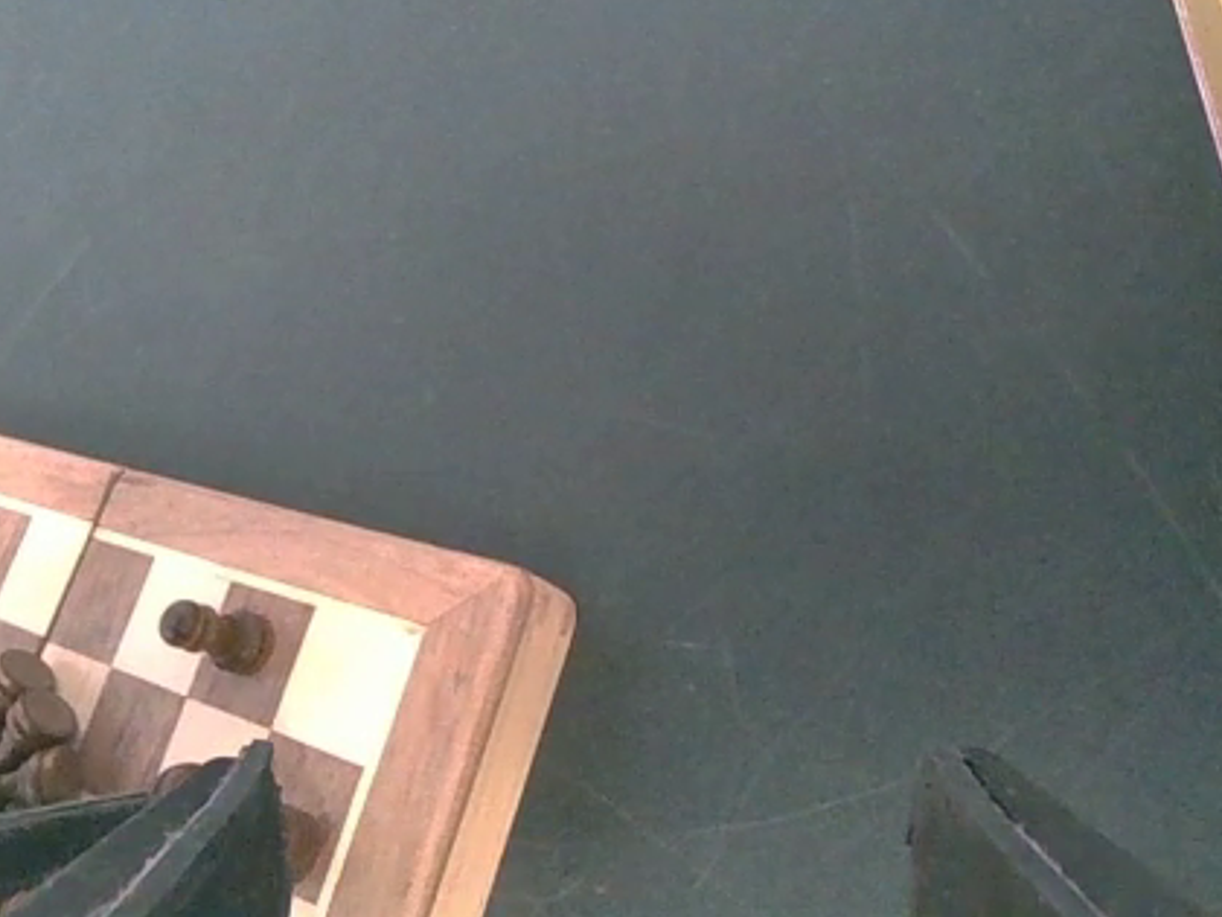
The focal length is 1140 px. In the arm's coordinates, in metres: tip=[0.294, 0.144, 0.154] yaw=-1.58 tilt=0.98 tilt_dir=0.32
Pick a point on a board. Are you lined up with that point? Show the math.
Board: pixel (405, 685)
Going straight down, the gripper lands at: (929, 901)
Error right in the picture ≈ -0.104 m
Error up in the picture ≈ 0.046 m
Picture right, in the arm's axes = (cos(yaw), sin(yaw)) = (cos(-1.58), sin(-1.58)) = (-0.009, -1.000)
Picture up, in the arm's axes = (-sin(yaw), cos(yaw)) = (1.000, -0.009)
Move = error right × picture right + error up × picture up = -0.104 × (-0.009, -1.000) + 0.046 × (1.000, -0.009) = (0.047, 0.104) m
Goal = tip + move = (0.294, 0.144) + (0.047, 0.104) = (0.341, 0.248) m
Distance to move = √(0.047² + 0.104²) = 0.114 m
Lined up (within 0.02 m)? 0.114 ≥ 0.02, so no
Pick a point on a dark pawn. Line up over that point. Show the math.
Dark pawn: pixel (237, 641)
Going straight down, the gripper lands at: (929, 901)
Error right in the picture ≈ -0.147 m
Error up in the picture ≈ 0.059 m
Picture right, in the arm's axes = (cos(yaw), sin(yaw)) = (cos(-1.58), sin(-1.58)) = (-0.009, -1.000)
Picture up, in the arm's axes = (-sin(yaw), cos(yaw)) = (1.000, -0.009)
Move = error right × picture right + error up × picture up = -0.147 × (-0.009, -1.000) + 0.059 × (1.000, -0.009) = (0.060, 0.146) m
Goal = tip + move = (0.294, 0.144) + (0.060, 0.146) = (0.354, 0.290) m
Distance to move = √(0.060² + 0.146²) = 0.158 m
Lined up before the move (within 0.02 m)? 0.158 ≥ 0.02, so no
